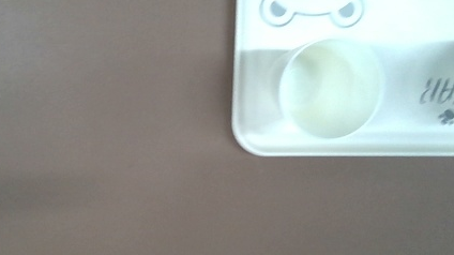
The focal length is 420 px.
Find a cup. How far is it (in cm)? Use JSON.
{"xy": [330, 80], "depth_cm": 37.3}
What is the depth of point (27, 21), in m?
0.37
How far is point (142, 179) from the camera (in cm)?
39.9
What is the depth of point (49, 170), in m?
0.40
